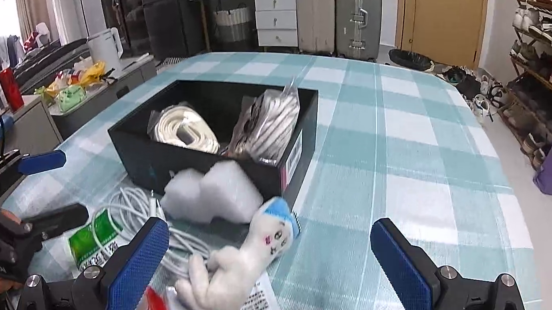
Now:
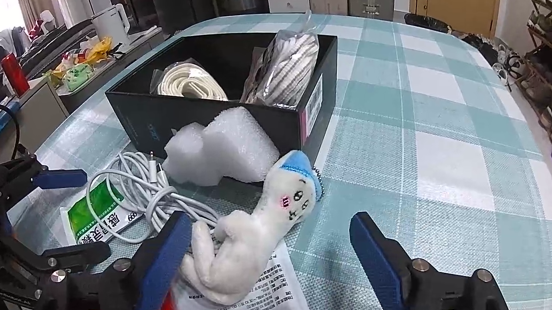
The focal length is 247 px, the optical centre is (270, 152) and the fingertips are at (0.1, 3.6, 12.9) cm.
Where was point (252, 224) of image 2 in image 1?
[240, 257]
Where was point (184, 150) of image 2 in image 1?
[182, 193]
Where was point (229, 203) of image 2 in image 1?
[220, 238]
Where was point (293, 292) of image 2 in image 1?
out of view
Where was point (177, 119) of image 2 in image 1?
[174, 162]
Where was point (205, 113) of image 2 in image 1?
[200, 160]
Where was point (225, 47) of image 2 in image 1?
[216, 92]
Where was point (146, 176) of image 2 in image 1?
[146, 211]
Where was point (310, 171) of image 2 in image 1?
[288, 214]
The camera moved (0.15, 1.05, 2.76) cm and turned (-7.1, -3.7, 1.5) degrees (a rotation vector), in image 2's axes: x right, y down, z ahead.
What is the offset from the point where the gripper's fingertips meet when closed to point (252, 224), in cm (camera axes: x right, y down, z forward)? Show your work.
In image 1: (240, 257)
Lens distortion: small
Corrected for the turn = (240, 257) rotated by (7.1, 3.7, -1.5) degrees = (259, 223)
Parallax in x = 259 - 252 = 7 px, too small to triangulate
Depth ≈ 11.4 cm
Right of the camera ≈ -0.9 cm
Down from the camera ≈ 3.5 cm
From the fingertips = (right, down, depth) - fingertips = (-0.9, 3.5, 11.4) - (0.1, 3.6, 12.9) = (-1.0, -0.1, -1.5) cm
Would the fingertips close on that exact spot? yes
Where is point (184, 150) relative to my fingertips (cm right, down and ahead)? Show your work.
In image 1: (182, 193)
Lens distortion: too large to triangulate
Depth ≈ 14.1 cm
Right of the camera ≈ -5.1 cm
Down from the camera ≈ -0.1 cm
From the fingertips = (right, down, depth) - fingertips = (-5.1, -0.1, 14.1) - (0.1, 3.6, 12.9) = (-5.2, -3.7, 1.2) cm
Would the fingertips close on that exact spot? no
